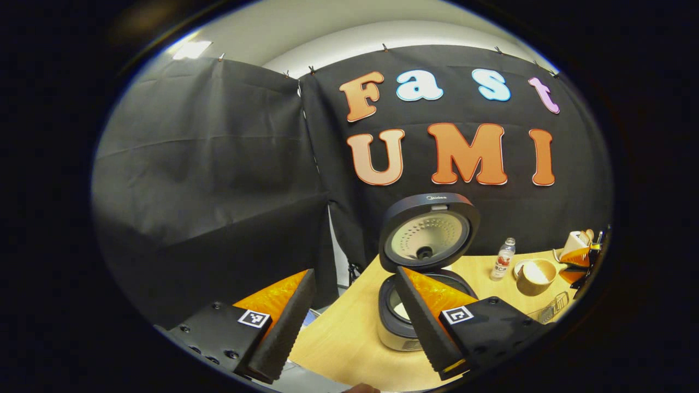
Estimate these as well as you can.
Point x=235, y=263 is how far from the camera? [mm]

574 millimetres, roughly.

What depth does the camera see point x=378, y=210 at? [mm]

About 992 millimetres from the camera.

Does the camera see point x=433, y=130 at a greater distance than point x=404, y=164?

No.

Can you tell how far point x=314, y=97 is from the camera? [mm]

1015 millimetres, roughly.

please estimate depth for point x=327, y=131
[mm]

I'd estimate 1051 millimetres.

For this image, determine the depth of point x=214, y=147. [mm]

511 millimetres or so.

